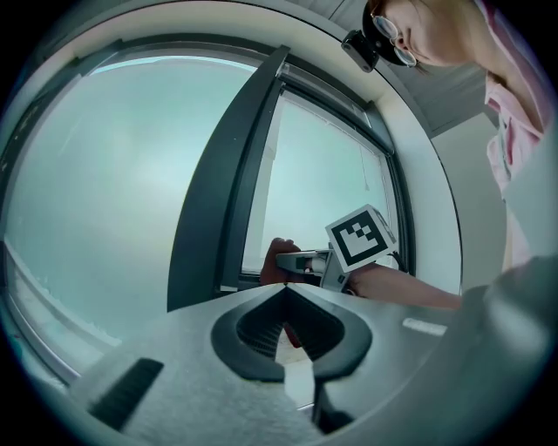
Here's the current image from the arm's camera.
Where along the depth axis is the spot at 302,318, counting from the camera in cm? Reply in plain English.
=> Along the camera's viewing axis, the spot at 302,318 is 8.3 centimeters out.
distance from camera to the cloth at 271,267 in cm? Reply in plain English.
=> The camera sees the cloth at 271,267 at a depth of 23.8 centimeters.
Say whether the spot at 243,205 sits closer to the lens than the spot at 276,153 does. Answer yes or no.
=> Yes
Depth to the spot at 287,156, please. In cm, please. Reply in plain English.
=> From the lens, the spot at 287,156 is about 43.4 centimeters away.
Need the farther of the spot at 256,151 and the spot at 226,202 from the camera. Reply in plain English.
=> Measured from the camera, the farther of the spot at 256,151 and the spot at 226,202 is the spot at 256,151.
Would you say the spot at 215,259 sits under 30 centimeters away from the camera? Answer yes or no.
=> Yes
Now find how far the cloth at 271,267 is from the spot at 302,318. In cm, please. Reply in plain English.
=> The straight-line distance between the spot at 302,318 and the cloth at 271,267 is 16.0 centimeters.
